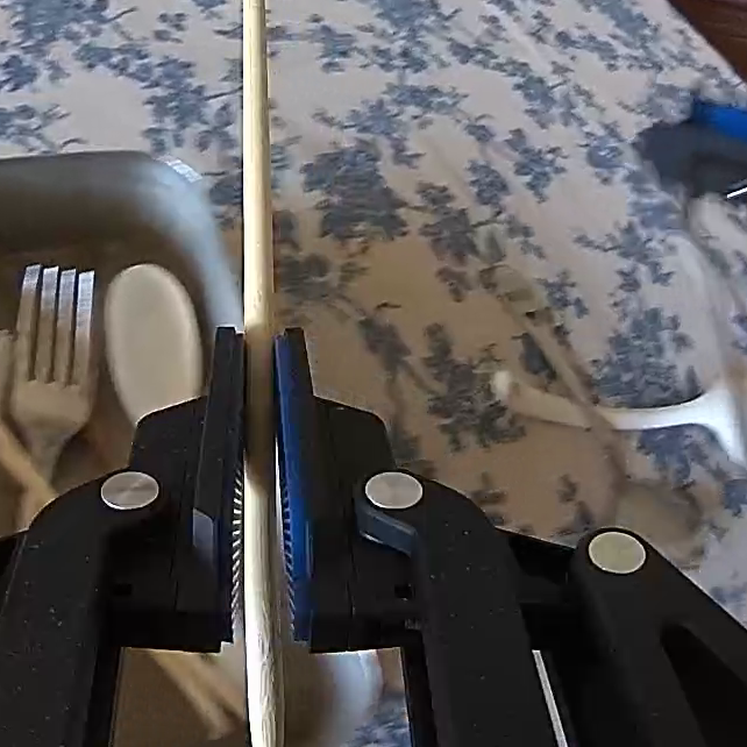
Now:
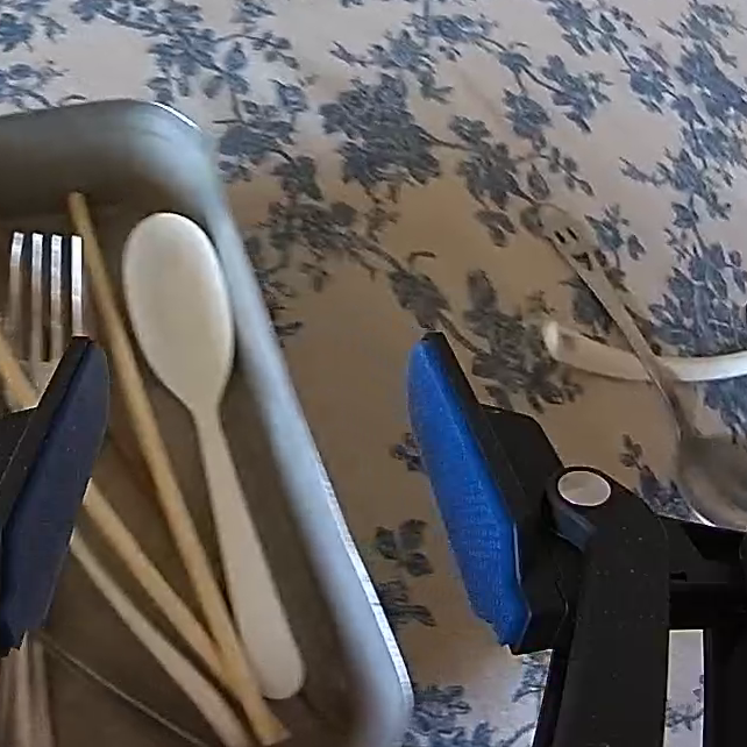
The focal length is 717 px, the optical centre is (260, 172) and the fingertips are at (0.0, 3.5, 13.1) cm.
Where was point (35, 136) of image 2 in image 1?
[47, 178]
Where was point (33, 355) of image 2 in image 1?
[37, 377]
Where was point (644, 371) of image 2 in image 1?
[583, 419]
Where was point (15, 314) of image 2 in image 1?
[24, 339]
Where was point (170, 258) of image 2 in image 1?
[148, 305]
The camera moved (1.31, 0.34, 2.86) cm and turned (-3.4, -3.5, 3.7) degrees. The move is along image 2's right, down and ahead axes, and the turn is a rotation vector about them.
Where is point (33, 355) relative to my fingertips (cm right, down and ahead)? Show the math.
Match in image 1: (37, 377)
Lens distortion: large, but it has little effect on this depth
Without the rotation = (37, 377) rotated by (3.4, 3.5, -3.7) degrees = (99, 341)
Disparity in x = 99 − 33 = 66 px
Pixels from centre = 99 − 260 = -161 px
Depth = (focal length × move right − pixels from centre × move ahead) / disparity = (717 × 1.31 − (-161) × 2.86) / 66 = (939.27 − (-460.46)) / 66 = 1399.73 / 66 = 21.2 cm
Right of the camera ≈ -7.1 cm
Down from the camera ≈ 5.7 cm
Offset = (right, down, depth) − fingertips = (-7.1, 5.7, 21.2) − (0.0, 3.5, 13.1) = (-7.1, 2.2, 8.1) cm
If I closed now, would that point be between the fingertips? no
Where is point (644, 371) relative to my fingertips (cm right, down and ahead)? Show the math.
Match in image 1: (583, 419)
Lens distortion: too large to triangulate
Depth ≈ 23.7 cm
Right of the camera ≈ 14.6 cm
Down from the camera ≈ 7.6 cm
Offset = (right, down, depth) − fingertips = (14.6, 7.6, 23.7) − (0.0, 3.5, 13.1) = (14.6, 4.1, 10.6) cm
If I closed now, would that point be between the fingertips? no
